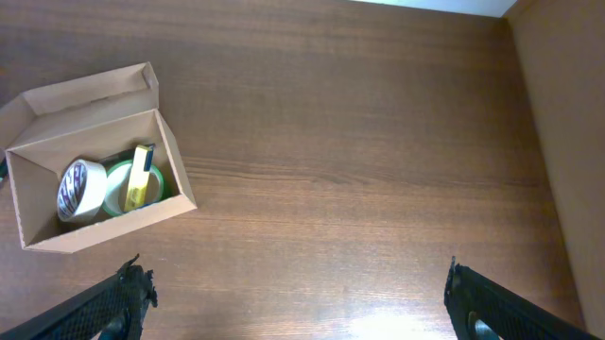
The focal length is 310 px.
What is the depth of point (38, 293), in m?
0.431
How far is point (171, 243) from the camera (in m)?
0.475
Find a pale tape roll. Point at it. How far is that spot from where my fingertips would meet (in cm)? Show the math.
Where the fingertips would meet: pixel (299, 282), depth ~ 9.5 cm
Pale tape roll: pixel (82, 188), depth ~ 42.0 cm
Ahead = object depth - fingertip depth = 42.0 - 9.5 = 32.5 cm
Right of the fingertips ~ -30.0 cm
Down from the fingertips ~ -0.9 cm
Total distance = sqrt(ahead**2 + right**2 + down**2) = sqrt(32.5**2 + (-30.0)**2 + (-0.9)**2) = 44.2 cm
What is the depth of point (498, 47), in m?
0.696
